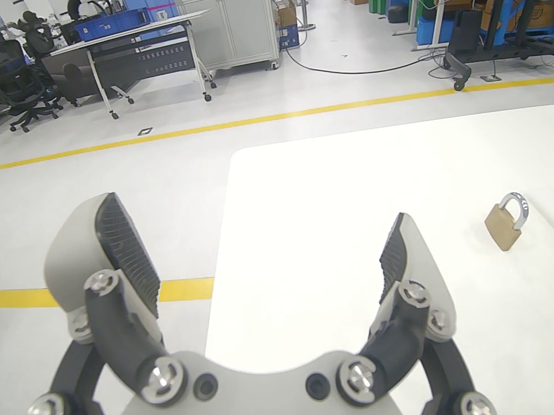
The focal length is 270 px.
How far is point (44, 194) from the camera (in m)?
1.912
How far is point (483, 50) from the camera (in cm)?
202.6
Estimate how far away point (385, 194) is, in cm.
38.3
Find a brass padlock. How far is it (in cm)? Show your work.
Location: (504, 229)
Opposite edges: (493, 208), (519, 228)
Apparent size = sqrt((519 - 493)^2 + (228 - 208)^2) = 33 px
Physical size ≈ 3.6 cm
Distance = focal length * physical size / apparent size = 270 * 3.6 / 33 = 29.5 cm
